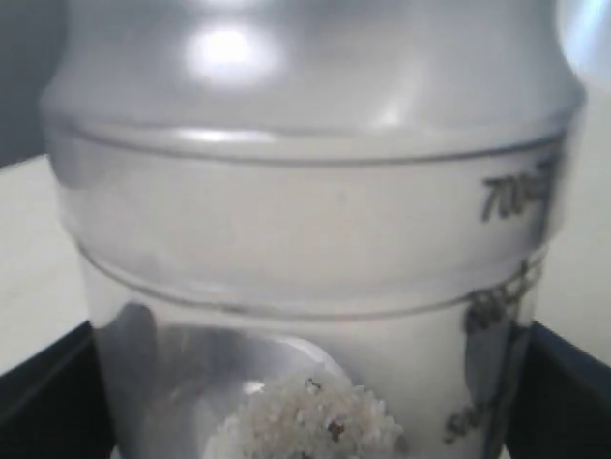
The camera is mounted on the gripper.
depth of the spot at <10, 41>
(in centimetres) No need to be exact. Close to 67 cm.
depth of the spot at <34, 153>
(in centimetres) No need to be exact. Close to 79 cm.
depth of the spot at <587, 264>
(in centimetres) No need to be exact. Close to 40 cm.
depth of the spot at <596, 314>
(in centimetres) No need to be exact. Close to 36 cm.
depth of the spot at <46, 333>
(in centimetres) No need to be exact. Close to 33 cm.
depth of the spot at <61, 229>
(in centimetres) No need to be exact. Close to 41 cm.
